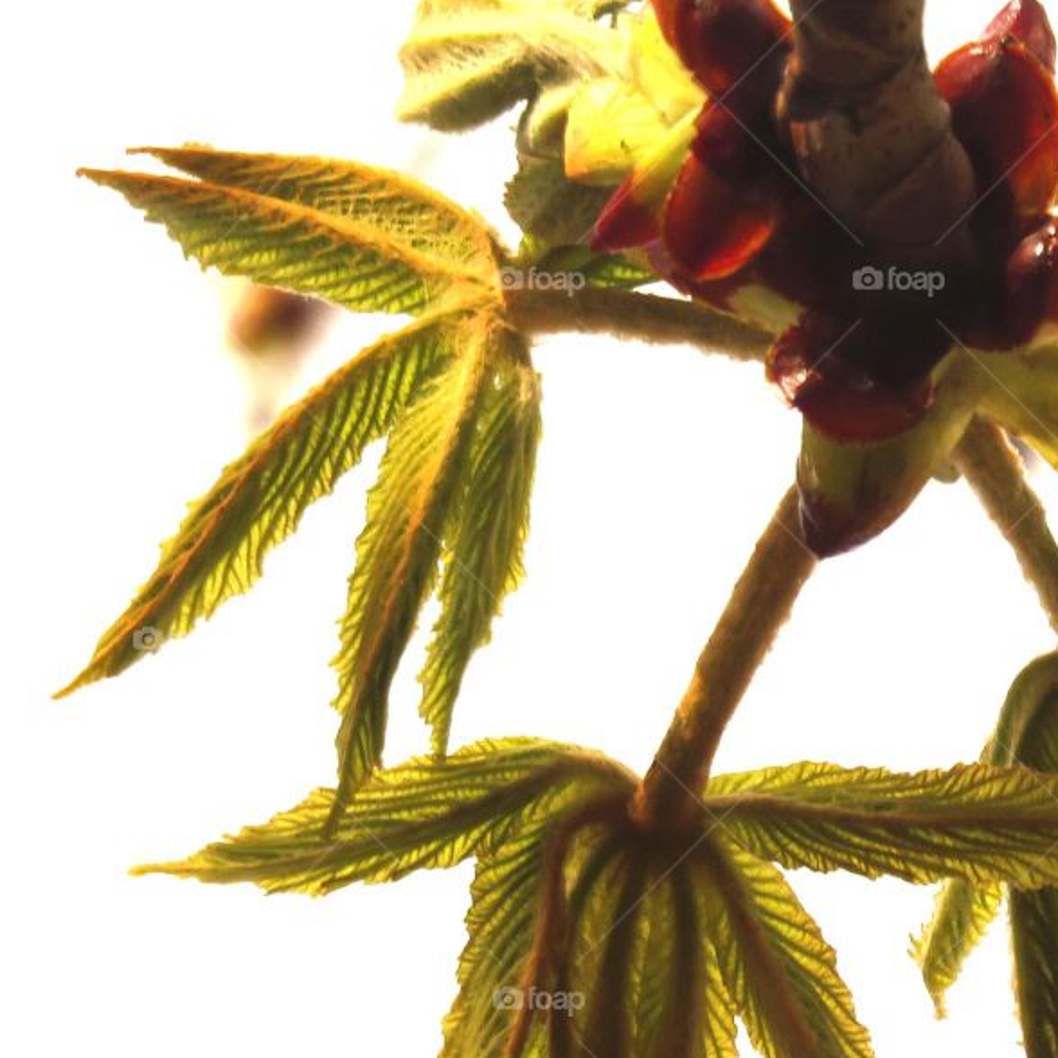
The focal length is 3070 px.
Query: How far back from the lens is the thick branch @ (868, 6)?
Result: About 20.4 cm
Query: Estimate depth: pixel (974, 143).
Result: About 22.9 cm
Query: What distance separates the dark red bud scale @ (1006, 126) from the camera?
Result: About 22.8 cm
Query: Estimate how far from the lens pixel (826, 276) is.
Result: About 22.7 cm
Query: depth from camera for the woody stem @ (726, 668)
Result: About 25.1 cm
